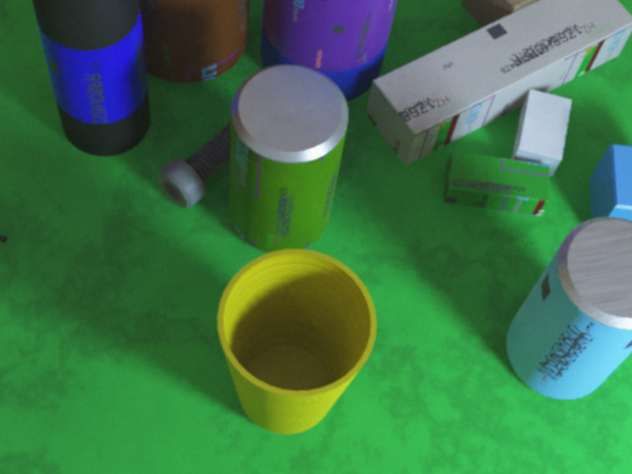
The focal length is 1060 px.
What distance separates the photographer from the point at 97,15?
1.915 feet

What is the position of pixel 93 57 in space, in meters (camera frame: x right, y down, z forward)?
(-0.129, -0.104, 0.612)

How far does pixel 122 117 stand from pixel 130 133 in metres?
0.022

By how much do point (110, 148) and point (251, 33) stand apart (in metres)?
0.142

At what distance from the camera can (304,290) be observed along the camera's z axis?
598mm

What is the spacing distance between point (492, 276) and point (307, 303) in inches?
5.73

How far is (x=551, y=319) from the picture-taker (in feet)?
1.916

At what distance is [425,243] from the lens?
69.7 centimetres

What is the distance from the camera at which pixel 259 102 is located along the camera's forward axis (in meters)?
0.591

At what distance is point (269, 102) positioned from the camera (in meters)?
0.591

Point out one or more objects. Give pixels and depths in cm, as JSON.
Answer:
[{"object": "block", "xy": [542, 129], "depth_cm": 71.9}, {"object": "box", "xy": [497, 69], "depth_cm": 71.7}, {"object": "can", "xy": [285, 156], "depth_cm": 57.8}]

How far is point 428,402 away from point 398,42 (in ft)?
0.894

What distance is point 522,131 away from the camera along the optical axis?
0.717 metres

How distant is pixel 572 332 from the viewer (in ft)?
1.880

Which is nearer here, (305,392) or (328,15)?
(305,392)

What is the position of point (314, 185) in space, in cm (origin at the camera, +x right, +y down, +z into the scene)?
(-0.1, -3.0, 61.1)
